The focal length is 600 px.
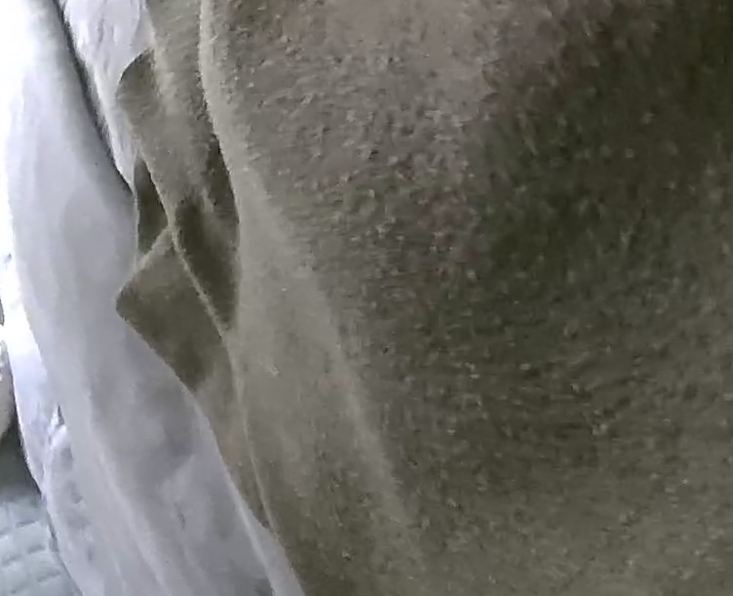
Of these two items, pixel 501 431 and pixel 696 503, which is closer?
pixel 696 503

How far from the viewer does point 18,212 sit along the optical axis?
0.48 meters

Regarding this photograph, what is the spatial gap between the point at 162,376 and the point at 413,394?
18.2 centimetres

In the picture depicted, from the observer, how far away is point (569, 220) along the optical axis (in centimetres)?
7.8

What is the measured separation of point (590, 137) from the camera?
72 mm

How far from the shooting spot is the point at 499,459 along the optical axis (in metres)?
0.10

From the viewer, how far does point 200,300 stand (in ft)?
0.67

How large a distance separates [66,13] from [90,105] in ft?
0.42

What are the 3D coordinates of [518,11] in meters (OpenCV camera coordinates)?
(0.020, -0.041, 0.075)

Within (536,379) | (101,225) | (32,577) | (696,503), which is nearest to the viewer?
(696,503)

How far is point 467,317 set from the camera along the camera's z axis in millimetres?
95

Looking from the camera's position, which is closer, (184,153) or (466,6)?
(466,6)

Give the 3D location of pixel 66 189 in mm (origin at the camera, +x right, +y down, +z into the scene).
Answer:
(-177, -74, 329)

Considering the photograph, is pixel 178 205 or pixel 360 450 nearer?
pixel 360 450

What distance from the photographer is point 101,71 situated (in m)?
0.28

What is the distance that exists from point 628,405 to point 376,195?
0.182ft

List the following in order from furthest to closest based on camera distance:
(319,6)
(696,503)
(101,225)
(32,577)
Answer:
(32,577)
(101,225)
(319,6)
(696,503)

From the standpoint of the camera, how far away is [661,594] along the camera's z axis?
0.230 ft

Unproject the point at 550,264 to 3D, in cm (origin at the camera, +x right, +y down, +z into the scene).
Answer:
(2.5, -0.5, 8.1)

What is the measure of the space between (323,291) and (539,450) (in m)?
0.06

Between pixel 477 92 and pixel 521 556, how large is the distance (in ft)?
0.25

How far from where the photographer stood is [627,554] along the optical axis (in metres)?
0.08
